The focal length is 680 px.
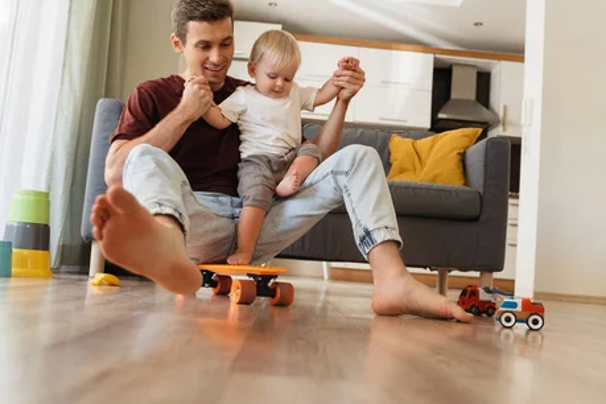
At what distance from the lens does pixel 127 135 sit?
1702 millimetres

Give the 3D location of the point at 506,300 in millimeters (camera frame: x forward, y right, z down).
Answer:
(1533, 465, 225)

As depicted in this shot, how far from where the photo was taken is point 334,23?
6.32 meters

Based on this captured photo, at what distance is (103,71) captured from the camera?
298 centimetres

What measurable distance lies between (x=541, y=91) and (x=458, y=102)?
2040mm

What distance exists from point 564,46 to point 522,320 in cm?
340

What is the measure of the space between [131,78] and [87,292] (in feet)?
5.82

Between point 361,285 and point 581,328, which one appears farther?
point 361,285

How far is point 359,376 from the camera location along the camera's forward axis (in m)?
0.62

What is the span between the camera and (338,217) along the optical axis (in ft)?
10.2

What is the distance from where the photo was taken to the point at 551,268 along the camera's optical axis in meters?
4.22

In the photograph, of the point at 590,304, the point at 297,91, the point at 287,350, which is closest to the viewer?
the point at 287,350

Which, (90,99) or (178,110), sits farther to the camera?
(90,99)

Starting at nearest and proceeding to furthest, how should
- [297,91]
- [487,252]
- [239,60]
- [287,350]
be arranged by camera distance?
[287,350]
[297,91]
[487,252]
[239,60]

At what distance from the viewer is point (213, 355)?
0.69 meters

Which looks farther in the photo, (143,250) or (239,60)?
(239,60)

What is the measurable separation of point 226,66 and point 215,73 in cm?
5

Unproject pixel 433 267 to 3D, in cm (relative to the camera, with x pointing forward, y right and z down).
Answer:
(321, 62, 31)

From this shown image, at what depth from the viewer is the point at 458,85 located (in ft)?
21.3

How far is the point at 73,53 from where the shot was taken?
2.76 m

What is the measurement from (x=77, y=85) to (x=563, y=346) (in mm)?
2235

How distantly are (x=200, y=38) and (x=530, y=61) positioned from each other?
11.3 ft

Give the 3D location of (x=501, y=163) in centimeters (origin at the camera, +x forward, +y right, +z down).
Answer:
(329, 97, -19)
